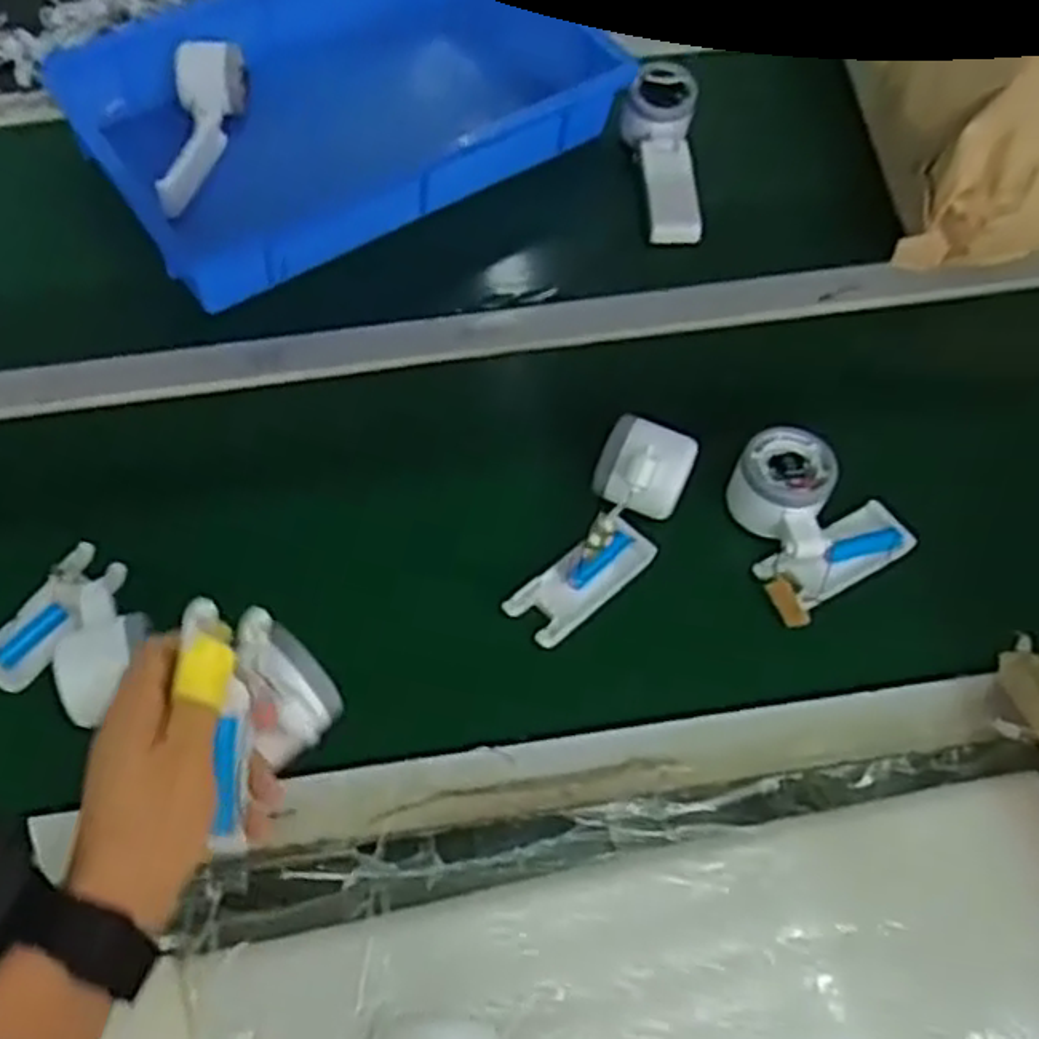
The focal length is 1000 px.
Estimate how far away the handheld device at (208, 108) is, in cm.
85.8
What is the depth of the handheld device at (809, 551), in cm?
64.7
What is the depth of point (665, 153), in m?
0.82
